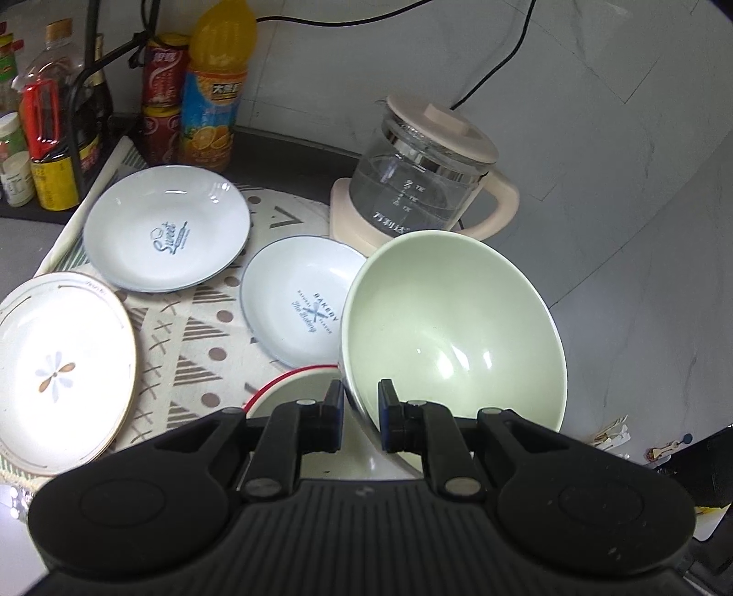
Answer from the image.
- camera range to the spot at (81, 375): 23 centimetres.
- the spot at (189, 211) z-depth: 37 centimetres.
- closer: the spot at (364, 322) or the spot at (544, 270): The spot at (364, 322).
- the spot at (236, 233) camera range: 36 centimetres.
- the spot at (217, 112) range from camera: 34 centimetres.
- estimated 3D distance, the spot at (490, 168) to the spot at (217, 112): 33 centimetres.
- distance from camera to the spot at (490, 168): 35 centimetres.
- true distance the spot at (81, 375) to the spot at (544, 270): 96 centimetres.
